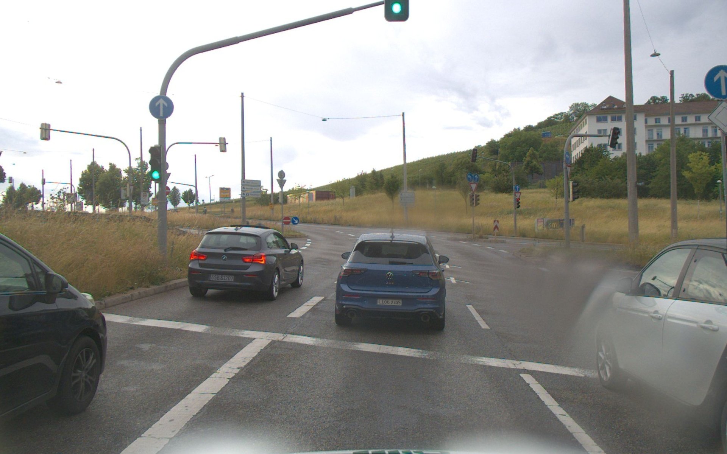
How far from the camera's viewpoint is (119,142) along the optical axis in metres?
38.8

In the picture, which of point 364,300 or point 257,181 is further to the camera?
point 257,181

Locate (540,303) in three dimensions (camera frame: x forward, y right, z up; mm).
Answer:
(13420, 3749, -1680)

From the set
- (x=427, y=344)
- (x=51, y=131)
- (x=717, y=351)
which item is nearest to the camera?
(x=717, y=351)

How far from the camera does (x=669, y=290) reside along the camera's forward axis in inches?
222

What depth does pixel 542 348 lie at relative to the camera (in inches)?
328

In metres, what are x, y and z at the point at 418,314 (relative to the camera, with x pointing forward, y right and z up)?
(8.88, 0.71, -1.27)

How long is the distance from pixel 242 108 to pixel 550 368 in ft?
170

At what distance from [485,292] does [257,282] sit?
6155 mm

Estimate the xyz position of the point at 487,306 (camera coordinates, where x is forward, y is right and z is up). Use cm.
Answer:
(1269, 246, -164)

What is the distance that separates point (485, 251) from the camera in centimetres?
3060

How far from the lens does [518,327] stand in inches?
398

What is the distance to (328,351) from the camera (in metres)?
8.44

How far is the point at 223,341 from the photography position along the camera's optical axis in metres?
8.14

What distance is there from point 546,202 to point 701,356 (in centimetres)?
7689

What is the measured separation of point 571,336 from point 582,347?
1028 mm

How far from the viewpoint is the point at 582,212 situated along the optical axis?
65.9 meters

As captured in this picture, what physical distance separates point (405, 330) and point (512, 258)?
1785cm

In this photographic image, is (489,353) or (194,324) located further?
(194,324)

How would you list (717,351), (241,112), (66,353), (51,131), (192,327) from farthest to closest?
(241,112) > (51,131) > (192,327) > (66,353) > (717,351)

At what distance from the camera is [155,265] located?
13146mm

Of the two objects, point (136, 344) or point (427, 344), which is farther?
point (427, 344)

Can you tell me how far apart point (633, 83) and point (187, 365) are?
23777 millimetres
